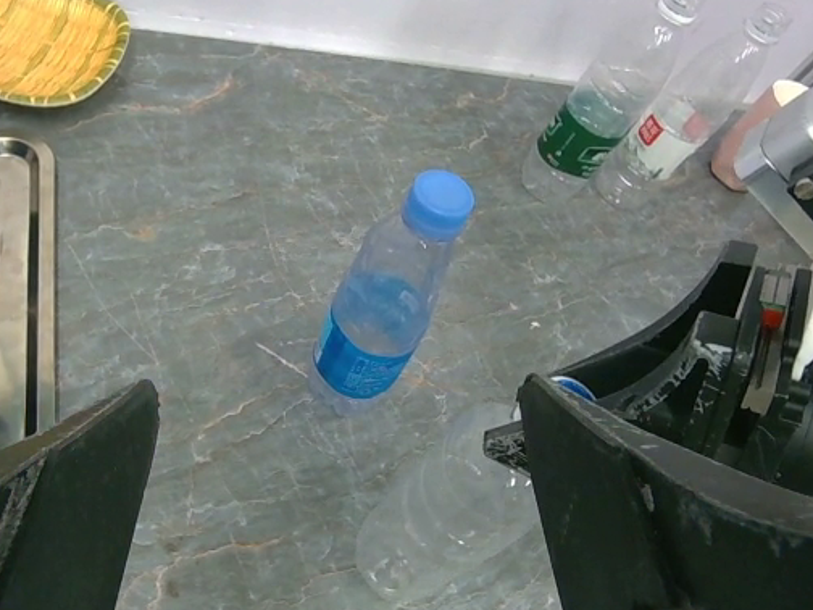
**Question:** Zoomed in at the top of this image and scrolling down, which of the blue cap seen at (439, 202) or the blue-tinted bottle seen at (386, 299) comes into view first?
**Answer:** the blue cap

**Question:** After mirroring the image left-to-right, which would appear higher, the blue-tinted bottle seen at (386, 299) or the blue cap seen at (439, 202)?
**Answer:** the blue cap

